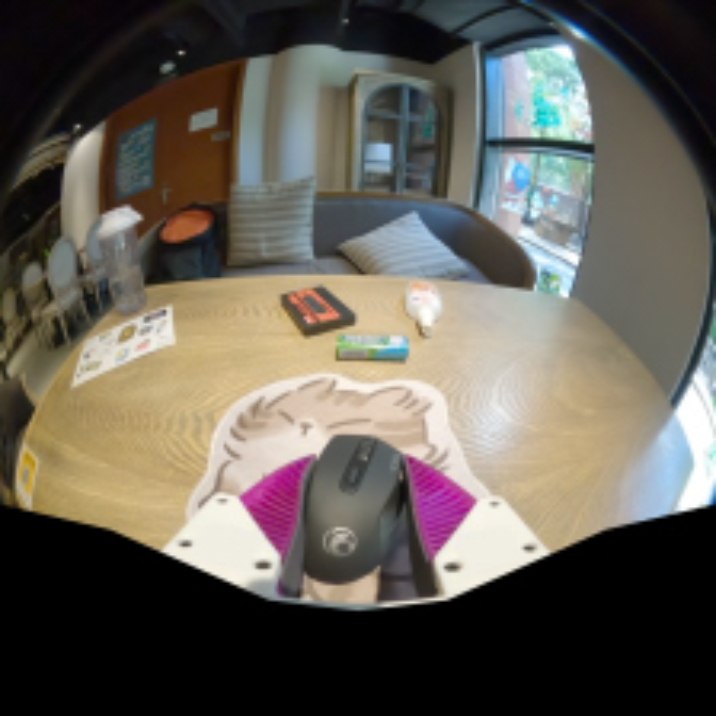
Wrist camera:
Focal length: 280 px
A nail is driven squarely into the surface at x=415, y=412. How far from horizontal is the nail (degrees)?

88 deg

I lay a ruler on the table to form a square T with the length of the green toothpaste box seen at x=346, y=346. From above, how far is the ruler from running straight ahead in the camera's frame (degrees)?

0 deg

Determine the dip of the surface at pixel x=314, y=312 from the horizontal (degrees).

1 deg

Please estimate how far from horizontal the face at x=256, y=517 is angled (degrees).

34 deg

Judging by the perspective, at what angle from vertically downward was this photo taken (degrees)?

53 deg

